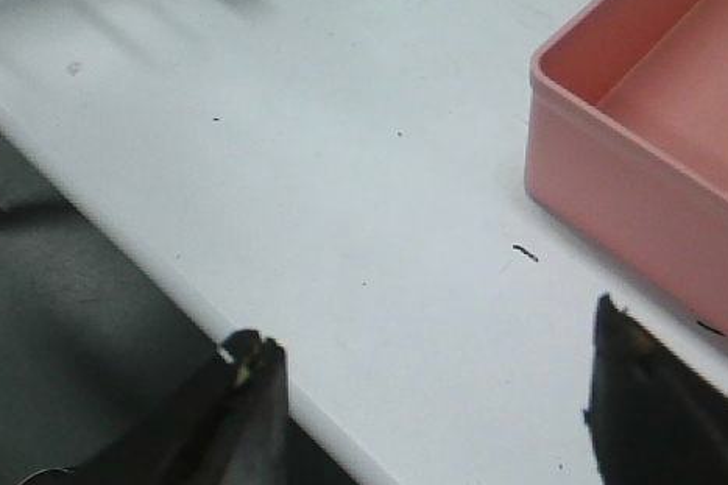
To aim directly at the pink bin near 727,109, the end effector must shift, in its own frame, down.
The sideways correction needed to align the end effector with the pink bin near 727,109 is 177 mm right.
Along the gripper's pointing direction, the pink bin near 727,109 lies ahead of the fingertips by 344 mm.
